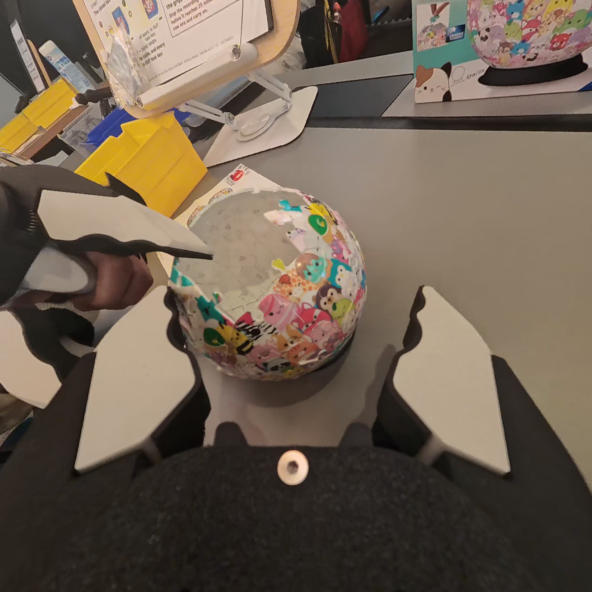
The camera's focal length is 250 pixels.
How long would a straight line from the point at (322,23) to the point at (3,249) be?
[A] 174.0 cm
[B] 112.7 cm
A
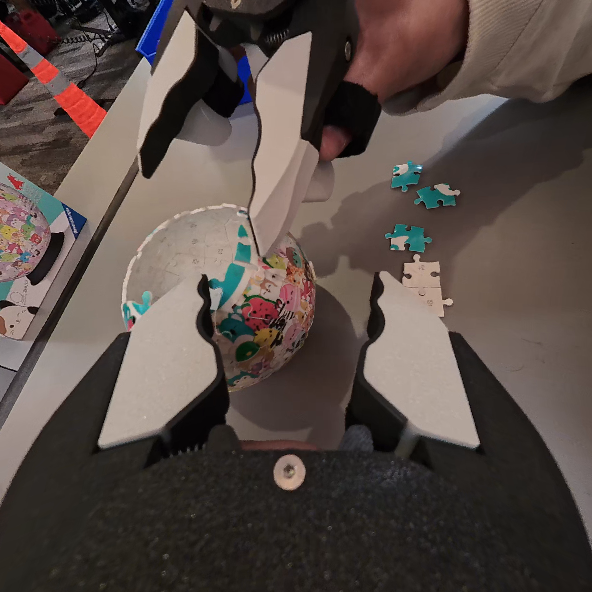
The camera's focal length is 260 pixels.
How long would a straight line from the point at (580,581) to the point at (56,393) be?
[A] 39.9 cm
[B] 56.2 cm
A
